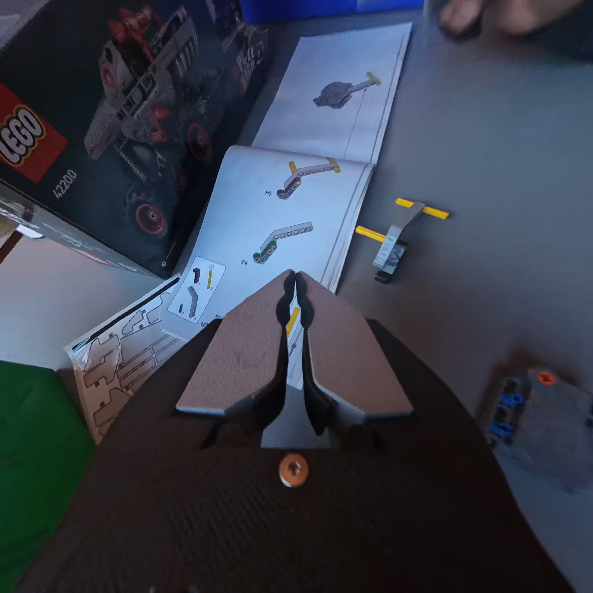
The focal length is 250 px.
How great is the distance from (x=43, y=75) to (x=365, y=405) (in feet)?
0.66

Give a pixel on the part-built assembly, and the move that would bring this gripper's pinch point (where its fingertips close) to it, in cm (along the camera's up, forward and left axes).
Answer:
(394,237), offset (2.6, 2.0, -6.8)

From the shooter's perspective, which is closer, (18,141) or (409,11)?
(18,141)

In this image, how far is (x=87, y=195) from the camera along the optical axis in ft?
0.49

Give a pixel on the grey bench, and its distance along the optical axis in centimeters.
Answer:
(481, 192), 19.1 centimeters

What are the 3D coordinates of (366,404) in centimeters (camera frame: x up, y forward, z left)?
(-2.9, 6.6, -1.9)

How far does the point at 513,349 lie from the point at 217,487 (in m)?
0.18

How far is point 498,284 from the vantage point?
167mm

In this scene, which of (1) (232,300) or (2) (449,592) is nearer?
(2) (449,592)

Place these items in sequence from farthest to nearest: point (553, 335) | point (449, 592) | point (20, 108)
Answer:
point (553, 335), point (20, 108), point (449, 592)

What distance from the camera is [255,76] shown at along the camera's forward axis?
0.888ft

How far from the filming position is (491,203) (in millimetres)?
186

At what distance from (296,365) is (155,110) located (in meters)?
0.21

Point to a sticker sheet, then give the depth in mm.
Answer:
(122, 346), 209 mm

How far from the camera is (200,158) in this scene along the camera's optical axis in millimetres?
225

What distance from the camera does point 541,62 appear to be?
219 millimetres

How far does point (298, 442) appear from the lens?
16.0 centimetres

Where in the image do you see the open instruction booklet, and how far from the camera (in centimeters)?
(256, 231), 20.8 centimeters

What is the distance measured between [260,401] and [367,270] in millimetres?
144

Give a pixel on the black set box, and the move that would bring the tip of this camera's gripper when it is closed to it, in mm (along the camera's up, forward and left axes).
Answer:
[112, 128], offset (88, 1, 113)

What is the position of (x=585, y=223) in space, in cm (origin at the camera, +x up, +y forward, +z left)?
(4.9, 16.8, -19.5)

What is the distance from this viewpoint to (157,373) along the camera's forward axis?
0.07 metres
